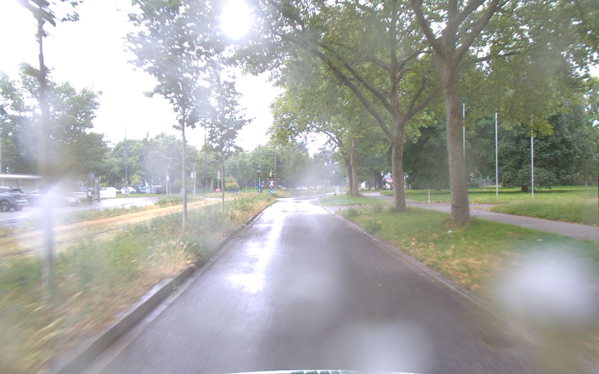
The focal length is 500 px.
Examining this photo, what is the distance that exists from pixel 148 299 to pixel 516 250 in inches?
287

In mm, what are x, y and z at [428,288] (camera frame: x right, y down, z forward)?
(1901, 1525, 7706)

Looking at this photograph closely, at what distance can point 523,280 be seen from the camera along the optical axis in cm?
741

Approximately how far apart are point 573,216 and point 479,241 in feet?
26.7

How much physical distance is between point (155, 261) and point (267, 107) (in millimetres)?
45868

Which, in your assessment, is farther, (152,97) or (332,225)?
(332,225)

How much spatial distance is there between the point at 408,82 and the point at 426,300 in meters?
22.5

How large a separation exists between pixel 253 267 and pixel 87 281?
12.6ft

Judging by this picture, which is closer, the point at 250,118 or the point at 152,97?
the point at 152,97

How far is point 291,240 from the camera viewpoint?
14.2 metres

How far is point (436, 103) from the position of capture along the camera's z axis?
88.5 ft

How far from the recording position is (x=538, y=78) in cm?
1988

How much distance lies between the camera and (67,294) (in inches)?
230

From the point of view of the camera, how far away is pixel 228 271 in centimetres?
886

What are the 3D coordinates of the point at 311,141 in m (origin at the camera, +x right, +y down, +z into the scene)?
(0.83, -4.61, 56.74)

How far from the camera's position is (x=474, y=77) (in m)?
24.5

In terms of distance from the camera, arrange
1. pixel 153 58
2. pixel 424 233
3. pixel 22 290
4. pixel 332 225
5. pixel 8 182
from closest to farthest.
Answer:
pixel 22 290 < pixel 153 58 < pixel 424 233 < pixel 332 225 < pixel 8 182

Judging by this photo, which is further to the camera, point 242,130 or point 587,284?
point 242,130

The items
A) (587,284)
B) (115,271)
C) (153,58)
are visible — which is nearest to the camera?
(587,284)

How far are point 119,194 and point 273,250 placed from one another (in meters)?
72.8

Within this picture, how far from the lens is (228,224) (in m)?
14.9

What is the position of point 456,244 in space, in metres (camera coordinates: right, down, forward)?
(3.53, 1.33, 11.72)

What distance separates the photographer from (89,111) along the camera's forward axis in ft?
165
